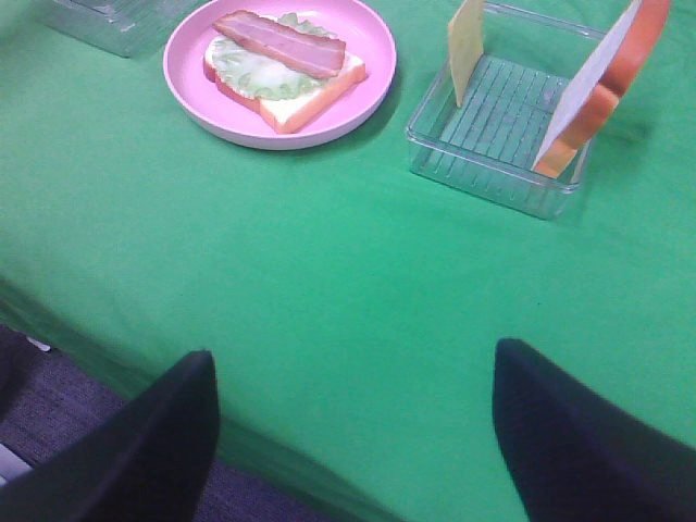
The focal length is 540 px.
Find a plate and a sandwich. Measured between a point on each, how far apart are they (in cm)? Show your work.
Plate: pixel (359, 26), depth ≈ 53.2 cm
Sandwich: pixel (284, 67), depth ≈ 48.0 cm
Offset across the image ≈ 8.8 cm
Depth offset = 53.2 - 48.0 = 5.2 cm
Straight-line distance = √(offset across the image² + depth offset²) = √(8.8² + 5.2²) = 10.2 cm
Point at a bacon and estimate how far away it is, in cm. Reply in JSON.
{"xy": [312, 54], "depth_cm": 48.1}
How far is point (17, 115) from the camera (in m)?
0.483
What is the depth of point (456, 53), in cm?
46.0
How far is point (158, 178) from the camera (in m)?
0.444
